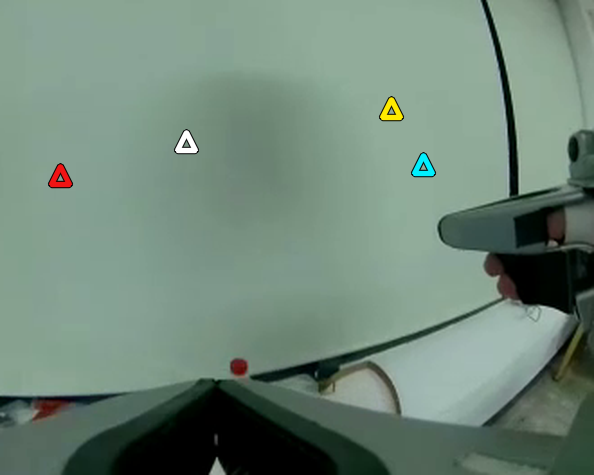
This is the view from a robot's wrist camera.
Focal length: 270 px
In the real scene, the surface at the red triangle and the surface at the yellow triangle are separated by 72.6 centimeters, point to point.
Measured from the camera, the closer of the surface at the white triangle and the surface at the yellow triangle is the surface at the white triangle.
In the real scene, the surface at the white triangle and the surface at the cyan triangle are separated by 59.1 centimeters, point to point.
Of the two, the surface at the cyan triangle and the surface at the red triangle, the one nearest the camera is the surface at the red triangle.
